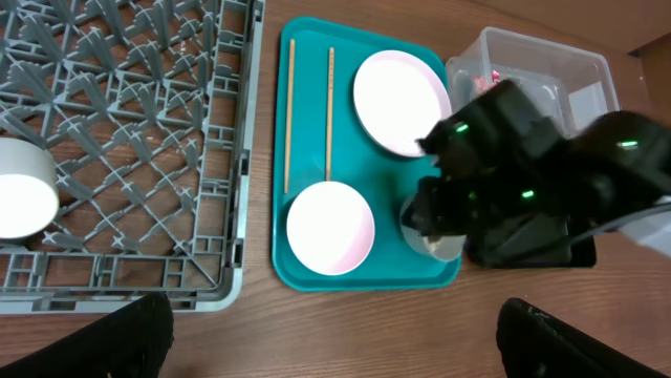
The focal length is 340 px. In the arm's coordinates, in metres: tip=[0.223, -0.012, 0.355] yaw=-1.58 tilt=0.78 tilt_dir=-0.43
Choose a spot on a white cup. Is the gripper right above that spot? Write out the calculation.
White cup: at (21, 189)
Going straight down, the gripper lands at: (234, 282)
Error right in the picture ≈ -0.176 m
Error up in the picture ≈ 0.073 m
Picture right, in the arm's axes = (cos(yaw), sin(yaw)) = (cos(-1.58), sin(-1.58)) = (-0.009, -1.000)
Picture up, in the arm's axes = (-sin(yaw), cos(yaw)) = (1.000, -0.009)
Move = error right × picture right + error up × picture up = -0.176 × (-0.009, -1.000) + 0.073 × (1.000, -0.009) = (0.075, 0.175) m
New position = tip + move = (0.223, -0.012) + (0.075, 0.175) = (0.298, 0.163) m
Length of the move = √(0.075² + 0.175²) = 0.190 m
Lined up (within 0.02 m)? 0.190 ≥ 0.02, so no
